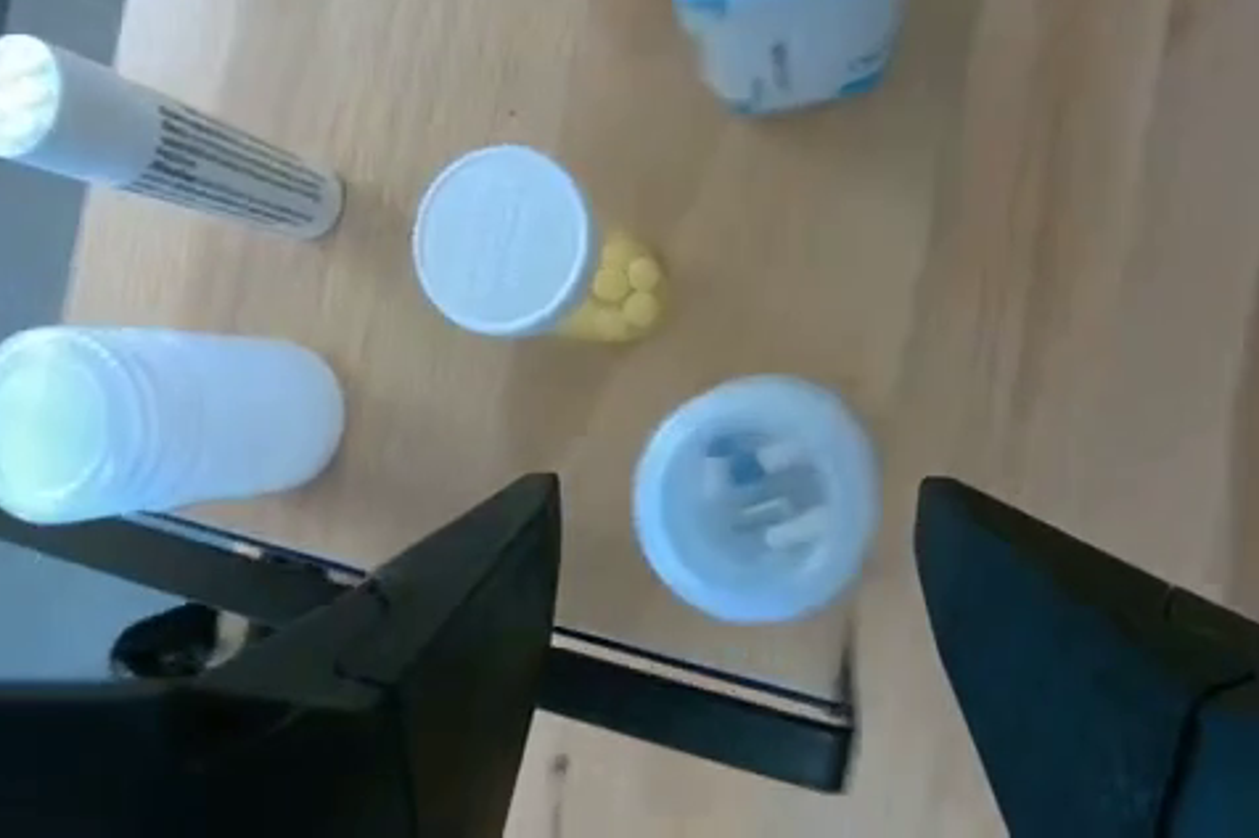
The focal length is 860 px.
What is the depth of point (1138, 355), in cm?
29.1
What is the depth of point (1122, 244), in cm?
29.3
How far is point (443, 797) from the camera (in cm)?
6.7
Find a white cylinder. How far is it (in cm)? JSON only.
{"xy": [56, 114], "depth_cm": 12.2}
